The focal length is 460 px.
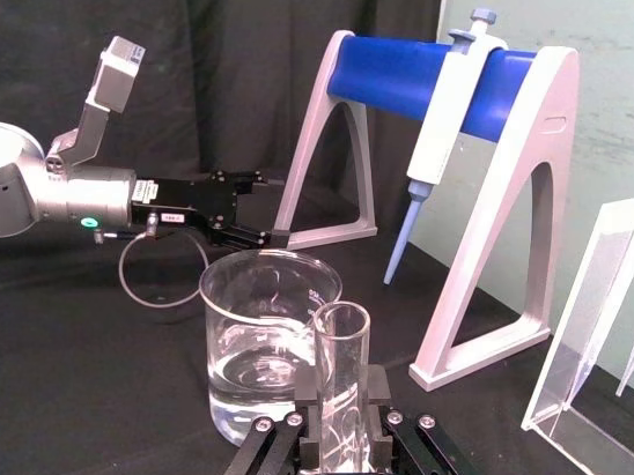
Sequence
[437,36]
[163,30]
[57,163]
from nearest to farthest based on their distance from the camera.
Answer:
[57,163] → [163,30] → [437,36]

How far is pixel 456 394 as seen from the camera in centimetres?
39.6

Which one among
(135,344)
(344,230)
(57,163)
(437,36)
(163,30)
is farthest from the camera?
(437,36)

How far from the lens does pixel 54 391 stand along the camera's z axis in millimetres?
360

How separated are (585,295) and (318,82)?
0.379m

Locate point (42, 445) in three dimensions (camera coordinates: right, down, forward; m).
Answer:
(-0.194, 0.147, 0.315)

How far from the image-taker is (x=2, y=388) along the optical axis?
0.357m

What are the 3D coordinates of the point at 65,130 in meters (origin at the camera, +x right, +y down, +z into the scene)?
(-0.443, -0.190, 0.784)

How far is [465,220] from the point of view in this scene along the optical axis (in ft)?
3.241

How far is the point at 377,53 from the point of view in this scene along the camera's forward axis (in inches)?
18.85

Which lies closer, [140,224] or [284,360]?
[284,360]

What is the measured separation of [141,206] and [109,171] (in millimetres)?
45

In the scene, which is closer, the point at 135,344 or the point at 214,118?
the point at 135,344

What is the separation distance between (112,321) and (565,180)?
42.9 cm

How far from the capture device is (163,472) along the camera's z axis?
304 millimetres

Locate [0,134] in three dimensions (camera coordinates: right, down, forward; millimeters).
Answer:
(-283, -92, 396)

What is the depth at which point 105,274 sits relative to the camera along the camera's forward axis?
523 mm

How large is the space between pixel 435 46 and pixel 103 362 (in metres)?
0.411

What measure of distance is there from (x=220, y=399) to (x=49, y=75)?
68.3 centimetres

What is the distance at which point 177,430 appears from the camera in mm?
336

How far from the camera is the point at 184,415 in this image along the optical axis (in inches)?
13.72

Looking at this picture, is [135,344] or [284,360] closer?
[284,360]

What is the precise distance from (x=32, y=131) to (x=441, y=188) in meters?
0.820
